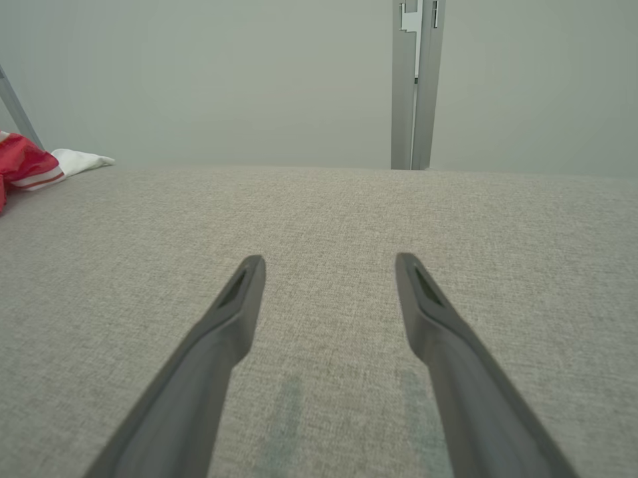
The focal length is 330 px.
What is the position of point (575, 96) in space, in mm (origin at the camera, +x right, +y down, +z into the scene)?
(369, -205, 458)

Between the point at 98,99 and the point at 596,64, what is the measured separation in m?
0.897

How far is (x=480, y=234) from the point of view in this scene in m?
0.205

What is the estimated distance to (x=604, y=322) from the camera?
14.3cm

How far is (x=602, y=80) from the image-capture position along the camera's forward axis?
0.438m

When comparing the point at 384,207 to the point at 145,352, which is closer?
the point at 145,352

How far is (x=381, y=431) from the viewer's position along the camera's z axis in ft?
0.382

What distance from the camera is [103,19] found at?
59.0 centimetres

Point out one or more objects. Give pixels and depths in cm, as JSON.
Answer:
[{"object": "grey upright post", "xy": [418, 79], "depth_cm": 51.2}]

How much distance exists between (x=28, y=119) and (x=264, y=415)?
1.020m

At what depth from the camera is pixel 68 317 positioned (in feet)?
0.574

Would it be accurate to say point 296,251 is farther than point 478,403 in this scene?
Yes

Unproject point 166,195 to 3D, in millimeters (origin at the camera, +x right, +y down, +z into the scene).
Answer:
(-139, -40, 296)

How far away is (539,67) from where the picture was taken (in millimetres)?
453

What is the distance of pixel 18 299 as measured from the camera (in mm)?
193

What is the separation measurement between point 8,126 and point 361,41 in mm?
863

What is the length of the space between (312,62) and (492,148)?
1.078 feet

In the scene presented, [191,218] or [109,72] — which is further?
[109,72]
